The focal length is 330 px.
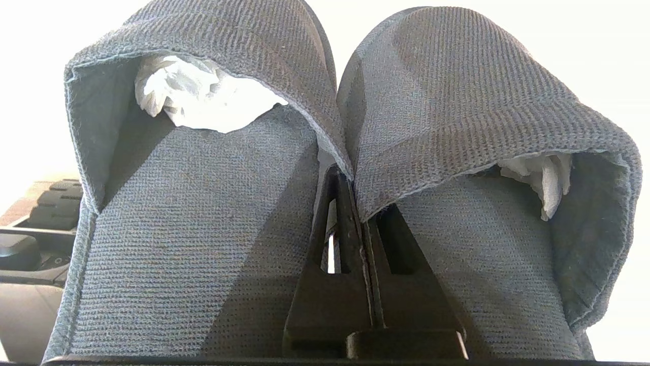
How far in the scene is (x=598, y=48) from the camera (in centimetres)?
38.0

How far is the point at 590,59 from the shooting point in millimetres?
385

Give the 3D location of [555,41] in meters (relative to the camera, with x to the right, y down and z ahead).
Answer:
(0.269, -0.170, 0.379)

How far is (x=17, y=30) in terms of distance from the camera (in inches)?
15.63

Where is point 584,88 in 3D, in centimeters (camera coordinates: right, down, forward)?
(32.0, -12.2, 39.9)

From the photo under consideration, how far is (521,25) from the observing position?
373mm

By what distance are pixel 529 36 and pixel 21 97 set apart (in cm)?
64.7

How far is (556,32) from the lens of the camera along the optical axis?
1.229 feet

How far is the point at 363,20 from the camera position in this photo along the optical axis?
0.376 m

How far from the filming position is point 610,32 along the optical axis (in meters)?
0.373

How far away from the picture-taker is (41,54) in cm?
40.7

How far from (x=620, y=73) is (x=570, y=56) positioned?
6.9 centimetres

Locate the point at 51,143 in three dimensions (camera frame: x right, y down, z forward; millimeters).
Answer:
(-386, -62, 456)

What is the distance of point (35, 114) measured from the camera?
44.0cm
